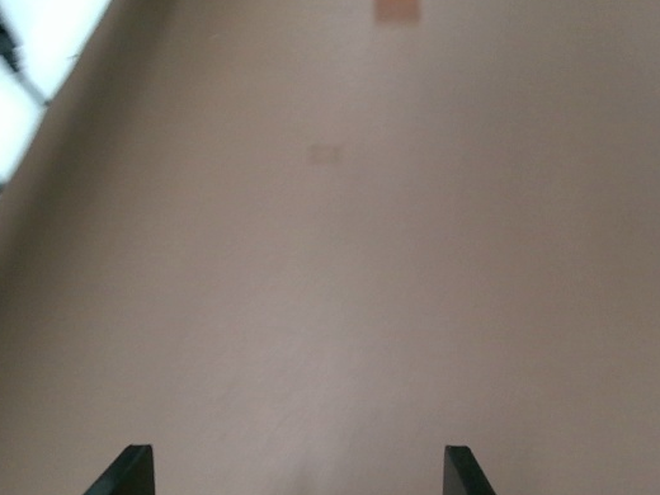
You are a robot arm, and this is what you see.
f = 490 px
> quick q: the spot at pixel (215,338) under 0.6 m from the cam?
yep
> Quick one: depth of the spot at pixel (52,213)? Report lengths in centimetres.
I'd say 43.0 cm.
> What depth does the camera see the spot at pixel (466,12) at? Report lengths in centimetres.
Depth: 54.0 cm.
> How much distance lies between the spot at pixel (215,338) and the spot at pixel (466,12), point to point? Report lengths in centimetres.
The distance is about 43.4 cm.
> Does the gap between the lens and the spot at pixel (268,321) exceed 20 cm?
yep
